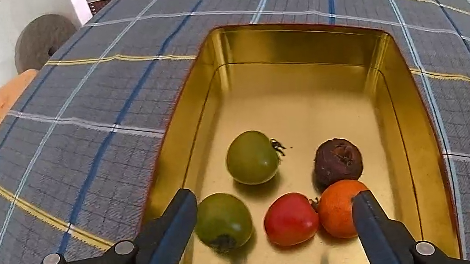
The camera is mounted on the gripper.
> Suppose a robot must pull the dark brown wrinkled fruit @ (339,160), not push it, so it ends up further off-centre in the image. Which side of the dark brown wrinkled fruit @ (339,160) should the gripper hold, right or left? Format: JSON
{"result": "right"}
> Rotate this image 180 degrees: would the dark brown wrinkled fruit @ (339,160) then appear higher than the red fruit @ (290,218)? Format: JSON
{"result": "no"}
